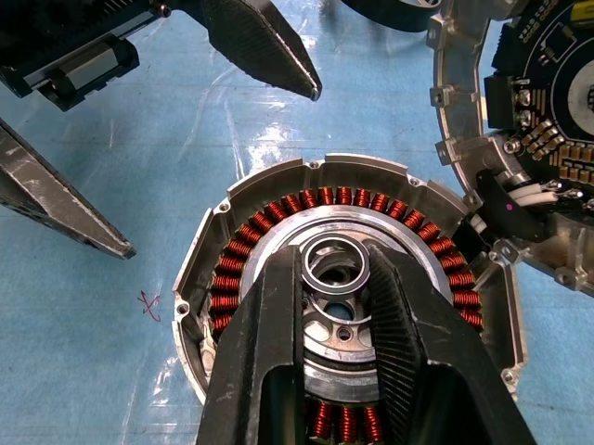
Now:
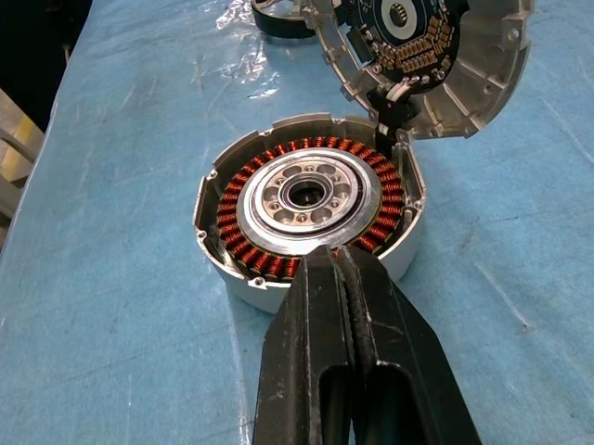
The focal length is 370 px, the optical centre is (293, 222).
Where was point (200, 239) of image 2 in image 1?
[179, 317]
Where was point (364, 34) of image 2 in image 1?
[517, 92]
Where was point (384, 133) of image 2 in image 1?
[478, 229]
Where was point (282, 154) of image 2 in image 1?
[326, 204]
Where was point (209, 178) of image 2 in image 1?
[217, 211]
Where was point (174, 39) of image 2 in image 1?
out of view
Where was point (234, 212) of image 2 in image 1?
[238, 276]
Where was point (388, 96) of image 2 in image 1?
[513, 195]
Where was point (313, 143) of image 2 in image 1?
[370, 200]
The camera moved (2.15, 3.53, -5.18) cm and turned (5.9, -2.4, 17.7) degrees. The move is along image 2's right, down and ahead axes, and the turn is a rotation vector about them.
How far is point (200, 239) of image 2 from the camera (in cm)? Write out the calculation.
Same point in image 1: (179, 317)
Lens distortion: small
With the camera's turn undone = (179, 317) rotated by (-5.9, 2.4, -17.7) degrees = (233, 386)
Disparity in y = 386 - 239 = 147 px
Pixels from centre = 386 - 222 = 164 px
Depth = (focal length × move down - pixels from centre × move ahead) / disparity = (370 × 3.53 - 164 × (-5.18)) / 147 = (1306.1 - (-849.52)) / 147 = 2155.62 / 147 = 14.7 cm
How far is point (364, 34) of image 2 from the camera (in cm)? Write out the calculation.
Same point in image 1: (517, 92)
Lens distortion: small
With the camera's turn undone = (517, 92) rotated by (-5.9, 2.4, -17.7) degrees = (485, 68)
Disparity in x = 485 - 364 = 121 px
Pixels from centre = 485 - 293 = 192 px
Depth = (focal length × move right - pixels from centre × move ahead) / disparity = (370 × 2.15 - 192 × (-5.18)) / 121 = (795.5 - (-994.56)) / 121 = 1790.06 / 121 = 14.8 cm
